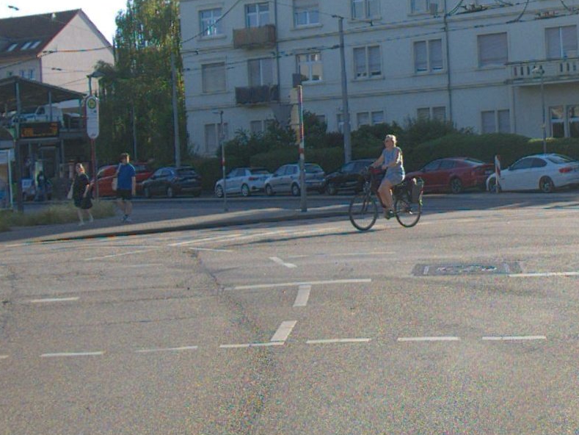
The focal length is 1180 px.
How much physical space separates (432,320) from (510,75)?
2291 inches

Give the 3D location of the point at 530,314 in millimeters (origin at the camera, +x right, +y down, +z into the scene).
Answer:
(2102, 813, 10249)

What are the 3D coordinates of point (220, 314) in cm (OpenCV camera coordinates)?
(-64, 86, 1139)

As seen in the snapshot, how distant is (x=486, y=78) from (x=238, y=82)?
1858cm

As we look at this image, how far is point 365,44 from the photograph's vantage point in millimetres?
74210

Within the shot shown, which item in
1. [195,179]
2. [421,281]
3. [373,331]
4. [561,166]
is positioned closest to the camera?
[373,331]

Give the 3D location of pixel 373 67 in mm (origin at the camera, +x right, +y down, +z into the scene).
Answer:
(5269, -8920, 74189)

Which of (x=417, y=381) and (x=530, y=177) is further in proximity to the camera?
(x=530, y=177)

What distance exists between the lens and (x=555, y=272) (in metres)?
13.1

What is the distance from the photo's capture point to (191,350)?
9472mm

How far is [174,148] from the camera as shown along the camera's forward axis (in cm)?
7720

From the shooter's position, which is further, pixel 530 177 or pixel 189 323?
pixel 530 177

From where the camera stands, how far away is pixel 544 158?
4423 centimetres

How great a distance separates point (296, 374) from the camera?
26.7 ft

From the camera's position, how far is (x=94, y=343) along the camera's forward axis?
10.2 meters

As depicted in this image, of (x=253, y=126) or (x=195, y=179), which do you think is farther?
(x=253, y=126)

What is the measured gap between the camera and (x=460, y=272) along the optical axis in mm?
13600

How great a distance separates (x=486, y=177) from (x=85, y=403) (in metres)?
41.3

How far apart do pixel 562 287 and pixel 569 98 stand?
56.6 m

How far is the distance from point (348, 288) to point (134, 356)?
11.8 ft

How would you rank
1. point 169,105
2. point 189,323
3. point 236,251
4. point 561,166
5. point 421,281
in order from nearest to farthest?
point 189,323 < point 421,281 < point 236,251 < point 561,166 < point 169,105

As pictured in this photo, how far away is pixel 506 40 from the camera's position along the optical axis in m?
68.6

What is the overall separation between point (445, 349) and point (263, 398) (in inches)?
78.2
